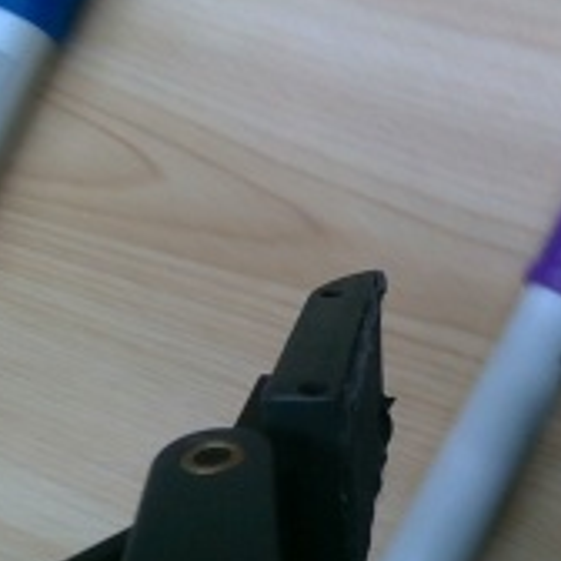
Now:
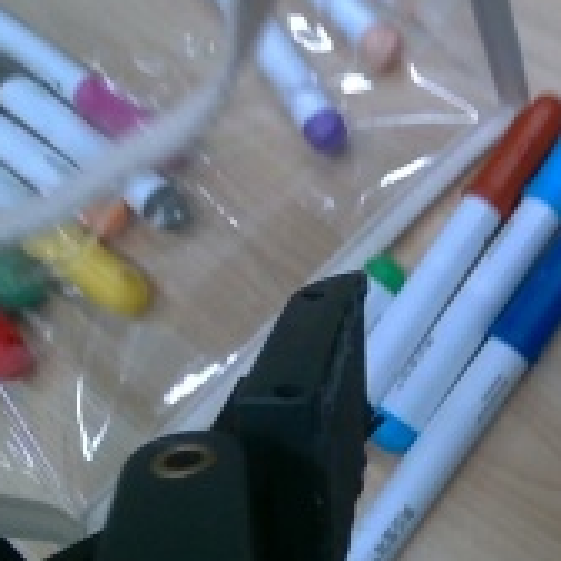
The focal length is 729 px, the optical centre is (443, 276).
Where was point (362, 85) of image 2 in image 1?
out of view
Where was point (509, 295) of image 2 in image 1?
out of view
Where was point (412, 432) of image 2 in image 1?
out of view
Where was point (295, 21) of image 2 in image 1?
out of view
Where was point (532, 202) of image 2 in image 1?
out of view
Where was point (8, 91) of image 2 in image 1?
out of view
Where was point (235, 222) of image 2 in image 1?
out of view
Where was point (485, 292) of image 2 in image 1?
out of view
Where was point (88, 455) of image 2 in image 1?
out of view
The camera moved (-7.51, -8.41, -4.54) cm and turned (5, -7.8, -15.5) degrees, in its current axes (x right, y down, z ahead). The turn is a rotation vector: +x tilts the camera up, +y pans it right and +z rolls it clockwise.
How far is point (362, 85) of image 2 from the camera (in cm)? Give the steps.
Same point in image 1: out of view, so can't triangulate
Depth ≈ 26.7 cm
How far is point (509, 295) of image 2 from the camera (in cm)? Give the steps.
Same point in image 1: out of view, so can't triangulate
Depth ≈ 22.4 cm
